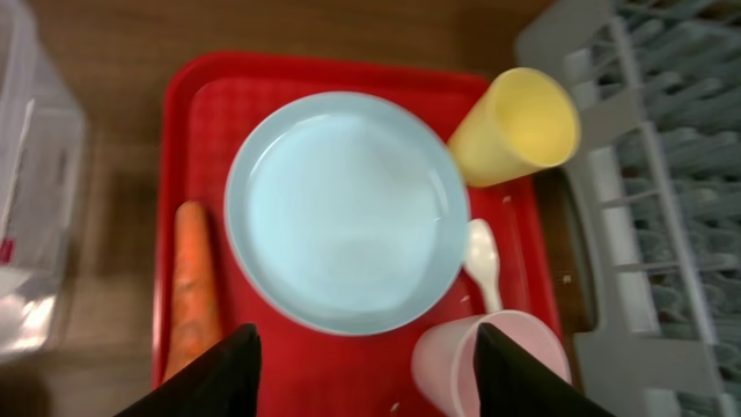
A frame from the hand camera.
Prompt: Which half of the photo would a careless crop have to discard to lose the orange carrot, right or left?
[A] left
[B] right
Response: [A] left

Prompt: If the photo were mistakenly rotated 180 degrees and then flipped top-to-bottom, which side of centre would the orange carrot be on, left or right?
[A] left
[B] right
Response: [B] right

